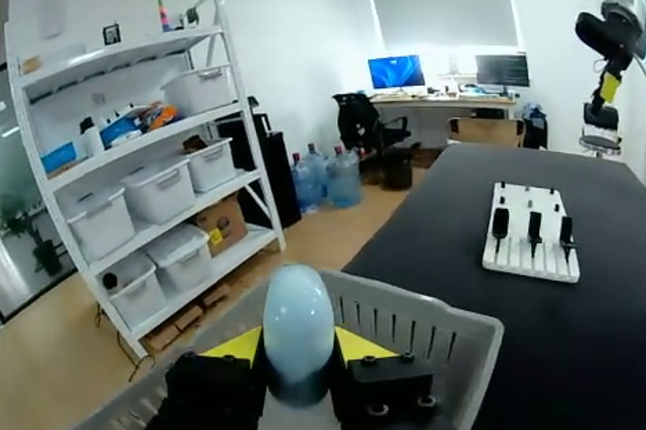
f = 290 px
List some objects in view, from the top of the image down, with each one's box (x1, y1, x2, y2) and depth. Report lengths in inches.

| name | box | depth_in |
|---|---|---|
| white storage shelf | [18, 26, 221, 104] | 43.4 |
| computer monitor | [476, 54, 530, 87] | 76.0 |
| computer monitor | [368, 55, 426, 90] | 109.2 |
| white plastic storage bin | [163, 65, 235, 116] | 51.7 |
| black office chair | [333, 93, 411, 155] | 91.6 |
| white storage shelf | [48, 104, 241, 192] | 44.2 |
| white plastic storage bin | [188, 138, 237, 192] | 59.3 |
| blue box | [41, 141, 77, 174] | 38.0 |
| black trash can | [380, 148, 412, 191] | 90.8 |
| white plastic storage bin | [123, 156, 196, 224] | 47.6 |
| white storage shelf | [90, 170, 260, 277] | 48.2 |
| white plastic storage bin | [68, 188, 136, 260] | 41.4 |
| cardboard box | [195, 195, 248, 257] | 68.6 |
| white plastic storage bin | [145, 224, 212, 292] | 54.5 |
| white storage shelf | [129, 224, 277, 343] | 73.2 |
| white plastic storage bin | [111, 252, 166, 330] | 49.8 |

